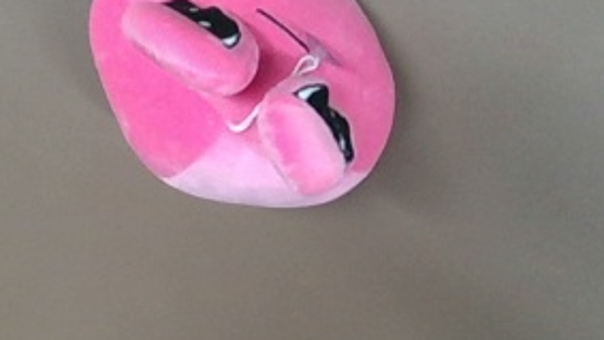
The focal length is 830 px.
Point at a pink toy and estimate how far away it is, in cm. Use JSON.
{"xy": [240, 58], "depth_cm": 35.6}
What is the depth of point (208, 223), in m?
0.572
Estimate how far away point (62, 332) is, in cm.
61.7
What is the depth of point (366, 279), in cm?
56.8
